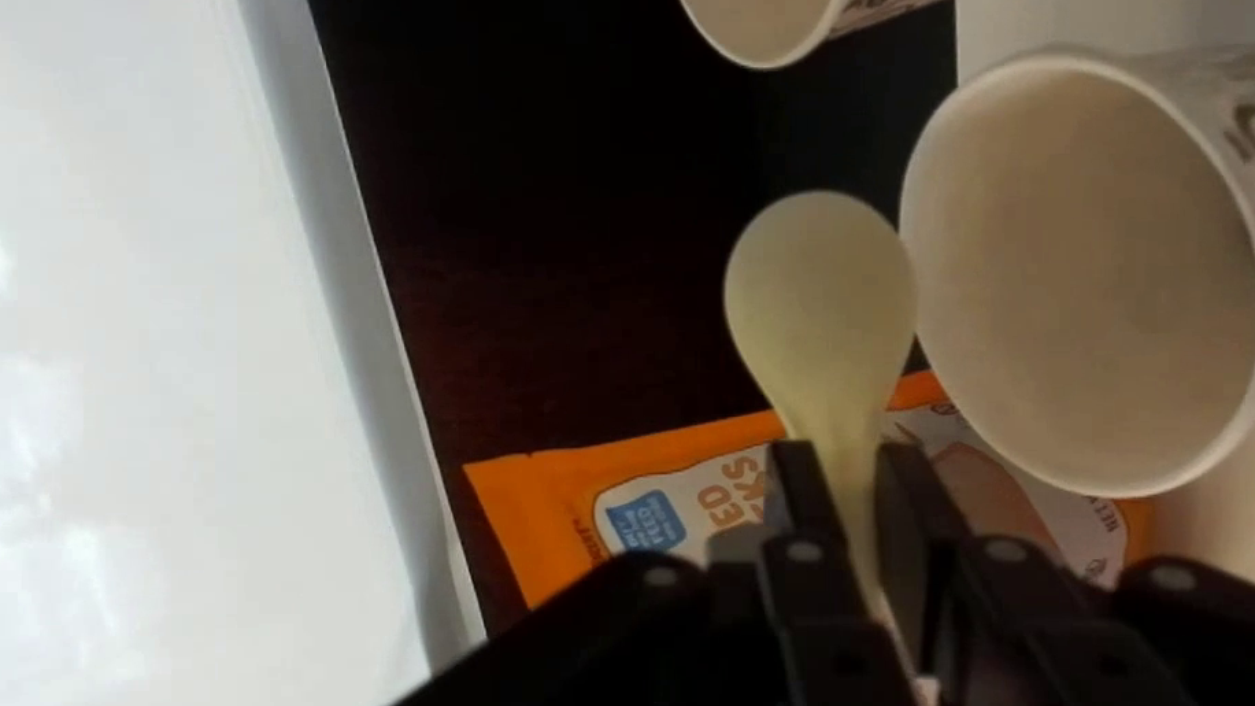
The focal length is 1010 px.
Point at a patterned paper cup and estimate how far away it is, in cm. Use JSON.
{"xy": [1185, 211], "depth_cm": 25.6}
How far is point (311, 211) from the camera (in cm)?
87.7
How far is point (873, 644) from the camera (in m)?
0.10
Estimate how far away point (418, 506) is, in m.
1.06
